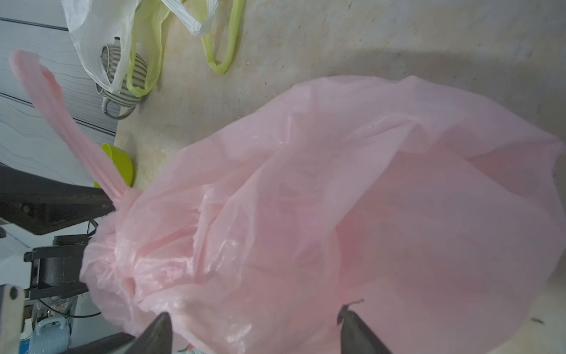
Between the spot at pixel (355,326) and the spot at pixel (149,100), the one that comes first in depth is the spot at pixel (355,326).
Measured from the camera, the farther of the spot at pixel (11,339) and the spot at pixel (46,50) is the spot at pixel (46,50).
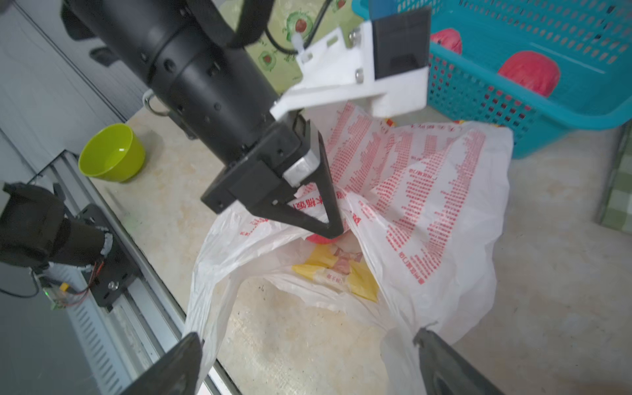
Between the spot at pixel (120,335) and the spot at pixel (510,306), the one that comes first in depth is the spot at pixel (510,306).
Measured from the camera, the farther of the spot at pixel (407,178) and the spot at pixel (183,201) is the spot at pixel (183,201).
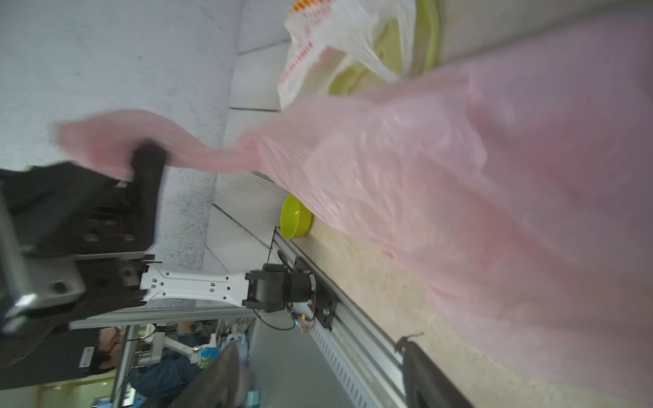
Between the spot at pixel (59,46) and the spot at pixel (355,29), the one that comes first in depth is the spot at pixel (355,29).
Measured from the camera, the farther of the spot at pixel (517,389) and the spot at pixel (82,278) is the spot at pixel (517,389).
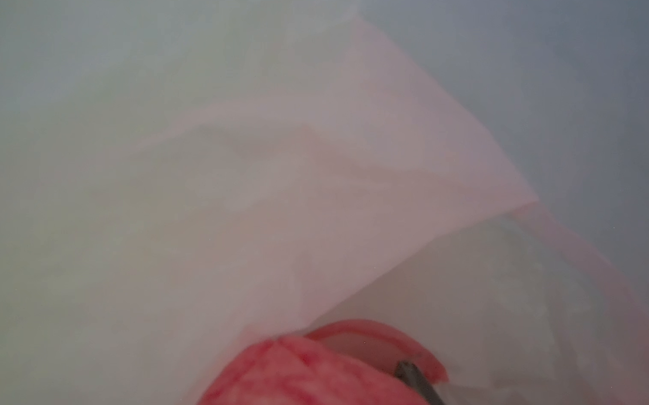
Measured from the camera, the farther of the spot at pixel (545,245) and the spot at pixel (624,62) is the spot at pixel (624,62).
